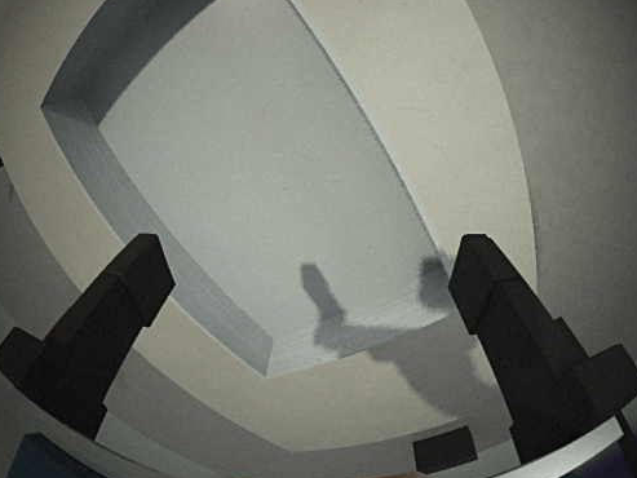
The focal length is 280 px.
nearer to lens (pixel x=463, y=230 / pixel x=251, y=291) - Pixel x=463, y=230.
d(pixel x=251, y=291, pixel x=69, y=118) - 0.23 m.
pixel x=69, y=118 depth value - 0.15 m.
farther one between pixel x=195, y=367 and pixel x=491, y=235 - Pixel x=195, y=367.
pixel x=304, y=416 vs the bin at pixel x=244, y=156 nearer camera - The bin at pixel x=244, y=156.
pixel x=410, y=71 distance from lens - 0.15 m.
